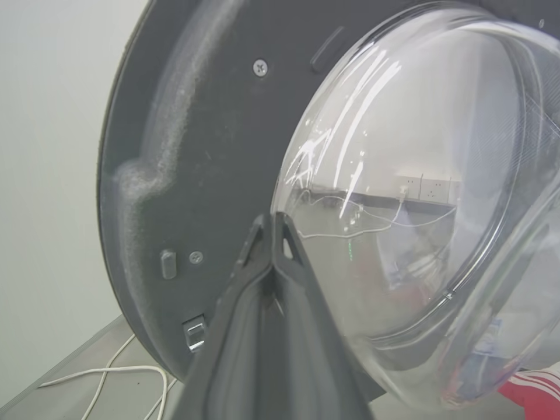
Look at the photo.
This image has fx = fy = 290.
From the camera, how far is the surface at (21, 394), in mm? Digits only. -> 694
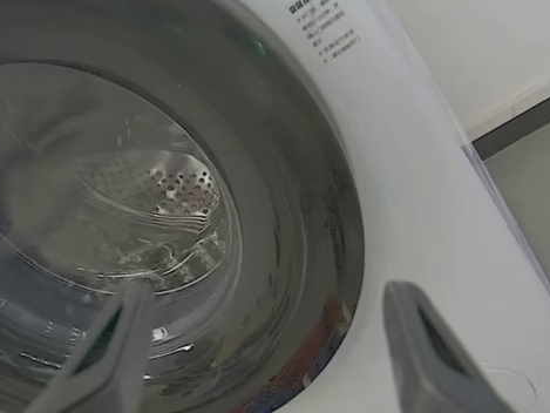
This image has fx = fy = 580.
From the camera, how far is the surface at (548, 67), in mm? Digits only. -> 1005
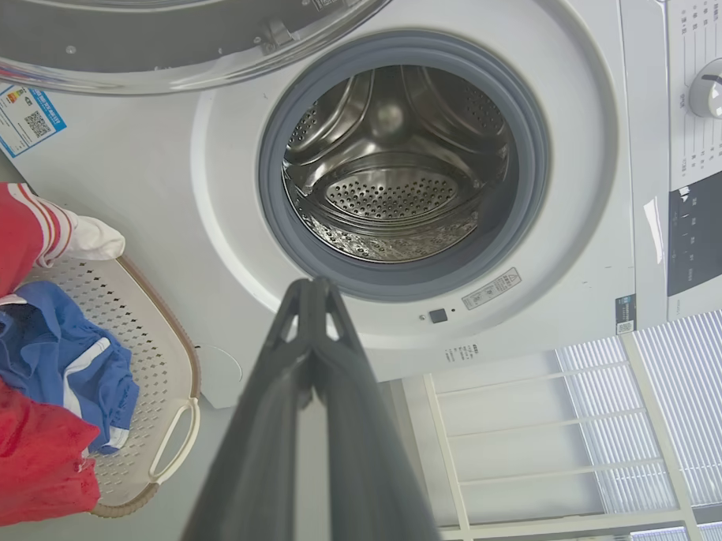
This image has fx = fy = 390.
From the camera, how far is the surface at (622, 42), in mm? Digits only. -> 376
